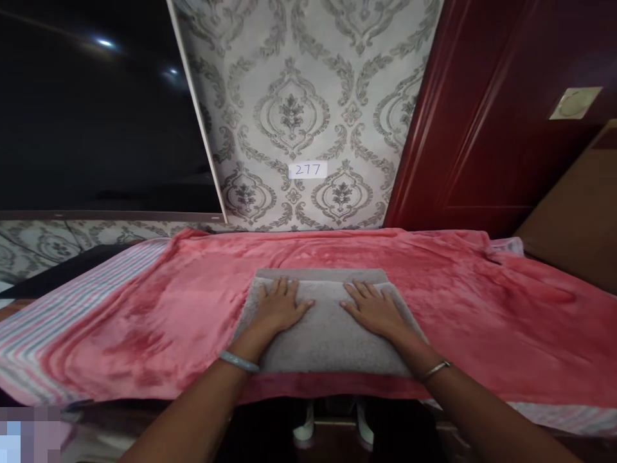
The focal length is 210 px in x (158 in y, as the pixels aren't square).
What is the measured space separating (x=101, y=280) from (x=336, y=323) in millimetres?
682

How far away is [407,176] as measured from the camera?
27.67 inches

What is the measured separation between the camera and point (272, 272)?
55.1 cm

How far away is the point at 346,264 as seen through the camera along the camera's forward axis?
25.13 inches

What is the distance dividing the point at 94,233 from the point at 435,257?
53.85 inches

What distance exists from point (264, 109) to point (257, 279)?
2.042 feet

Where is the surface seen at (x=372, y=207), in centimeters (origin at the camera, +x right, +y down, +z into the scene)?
(24.1, -12.0, 80.0)

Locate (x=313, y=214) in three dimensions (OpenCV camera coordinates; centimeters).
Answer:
(1.8, -8.7, 81.2)

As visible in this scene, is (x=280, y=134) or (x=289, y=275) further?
(x=280, y=134)

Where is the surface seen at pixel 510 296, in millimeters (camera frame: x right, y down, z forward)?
(497, 210, 545)

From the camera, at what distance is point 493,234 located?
0.854 metres

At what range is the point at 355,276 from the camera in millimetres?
555

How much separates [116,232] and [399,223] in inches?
46.40

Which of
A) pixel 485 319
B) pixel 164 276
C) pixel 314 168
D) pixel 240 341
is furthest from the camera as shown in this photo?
pixel 314 168

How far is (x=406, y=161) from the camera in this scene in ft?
2.235

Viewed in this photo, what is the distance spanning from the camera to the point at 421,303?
0.505 metres

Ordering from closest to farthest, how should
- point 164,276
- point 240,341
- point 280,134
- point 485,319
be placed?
1. point 240,341
2. point 485,319
3. point 164,276
4. point 280,134

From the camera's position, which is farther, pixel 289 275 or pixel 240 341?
pixel 289 275

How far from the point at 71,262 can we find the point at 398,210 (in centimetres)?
115.4

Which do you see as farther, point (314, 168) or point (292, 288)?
point (314, 168)

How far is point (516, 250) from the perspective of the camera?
826 millimetres

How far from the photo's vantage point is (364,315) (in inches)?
16.52

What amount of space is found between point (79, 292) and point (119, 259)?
0.184 meters
